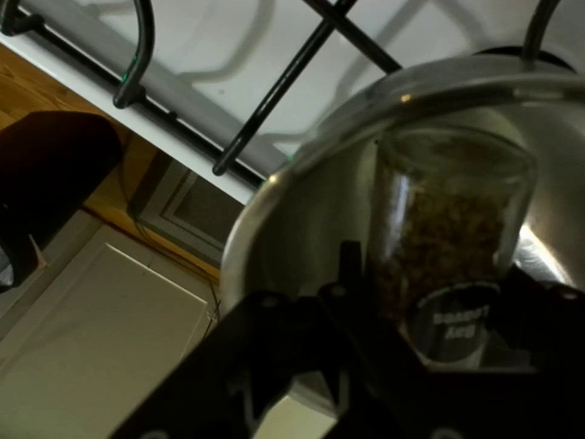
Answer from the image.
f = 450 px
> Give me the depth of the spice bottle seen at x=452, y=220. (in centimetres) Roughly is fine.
about 11 centimetres
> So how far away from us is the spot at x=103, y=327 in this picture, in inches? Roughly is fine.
about 61 inches
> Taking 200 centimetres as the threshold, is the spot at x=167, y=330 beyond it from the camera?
nope
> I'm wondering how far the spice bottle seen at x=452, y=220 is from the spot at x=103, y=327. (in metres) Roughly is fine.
about 1.63 metres
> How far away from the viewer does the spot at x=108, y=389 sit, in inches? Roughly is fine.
about 57 inches
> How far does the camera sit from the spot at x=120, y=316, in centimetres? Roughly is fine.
about 161 centimetres
